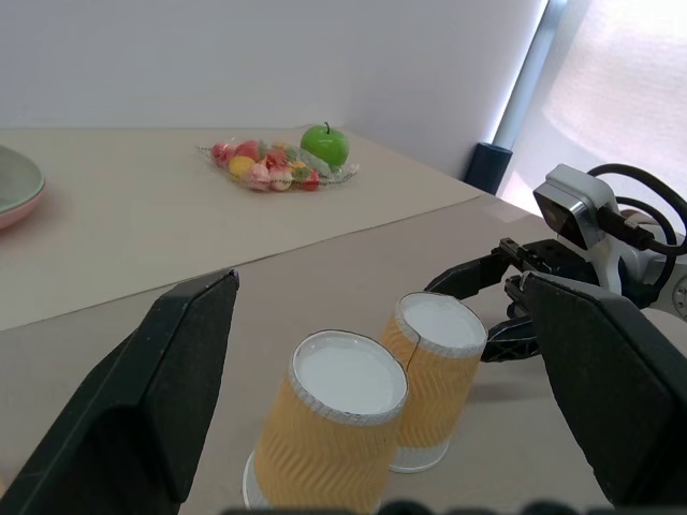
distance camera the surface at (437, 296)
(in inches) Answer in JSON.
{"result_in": 10}
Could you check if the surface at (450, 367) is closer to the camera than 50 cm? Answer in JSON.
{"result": true}
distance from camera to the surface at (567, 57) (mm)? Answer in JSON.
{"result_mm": 1324}
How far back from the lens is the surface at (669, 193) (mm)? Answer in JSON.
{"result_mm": 284}
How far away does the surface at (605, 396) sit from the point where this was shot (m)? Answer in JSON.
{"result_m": 0.07}
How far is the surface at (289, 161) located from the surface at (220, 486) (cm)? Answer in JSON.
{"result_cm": 46}
